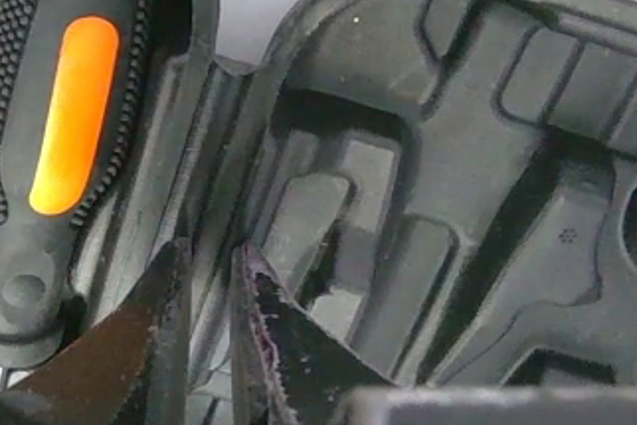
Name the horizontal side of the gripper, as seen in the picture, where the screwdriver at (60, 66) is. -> Left
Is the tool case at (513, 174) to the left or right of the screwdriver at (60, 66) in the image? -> Right
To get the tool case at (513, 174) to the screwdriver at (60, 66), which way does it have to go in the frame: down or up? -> Up
